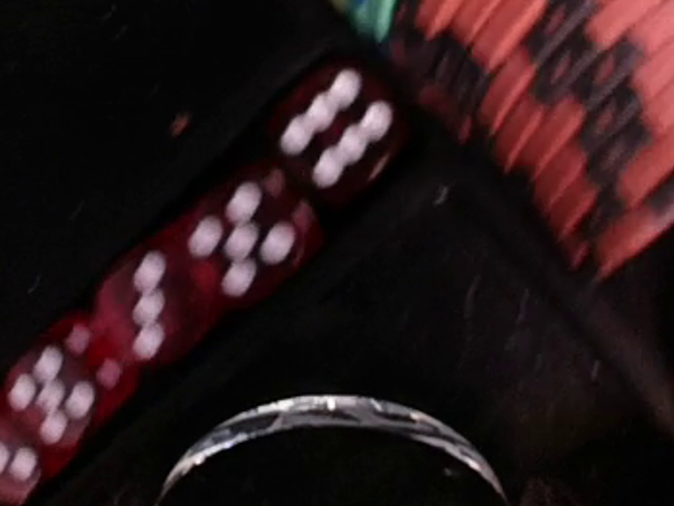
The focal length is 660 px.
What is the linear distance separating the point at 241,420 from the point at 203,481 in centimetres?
1.1

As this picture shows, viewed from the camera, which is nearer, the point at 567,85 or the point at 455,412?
the point at 567,85

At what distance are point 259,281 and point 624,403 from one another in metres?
0.064

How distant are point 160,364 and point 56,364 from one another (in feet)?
0.052

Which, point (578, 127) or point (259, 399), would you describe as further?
point (259, 399)

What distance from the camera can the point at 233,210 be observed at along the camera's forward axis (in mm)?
85

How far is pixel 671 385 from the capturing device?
0.093m

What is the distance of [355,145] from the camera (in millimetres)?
84

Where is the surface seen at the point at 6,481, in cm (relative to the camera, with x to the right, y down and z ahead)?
(-5.3, 3.8, 9.4)

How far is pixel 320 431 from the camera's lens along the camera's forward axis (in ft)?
0.300

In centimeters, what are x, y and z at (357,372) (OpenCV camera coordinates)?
(0.3, 1.9, 10.1)

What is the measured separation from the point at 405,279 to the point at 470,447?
27 millimetres

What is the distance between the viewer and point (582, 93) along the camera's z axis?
0.216 ft

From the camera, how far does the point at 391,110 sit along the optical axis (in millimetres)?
84

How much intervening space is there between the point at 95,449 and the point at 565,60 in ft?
0.288

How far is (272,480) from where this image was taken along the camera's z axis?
3.60 inches

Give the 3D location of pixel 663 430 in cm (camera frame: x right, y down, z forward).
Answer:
(5.2, 3.0, 9.5)

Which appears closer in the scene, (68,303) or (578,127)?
(578,127)

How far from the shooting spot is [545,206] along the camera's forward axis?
7.7 cm

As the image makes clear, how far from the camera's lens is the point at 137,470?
102 mm
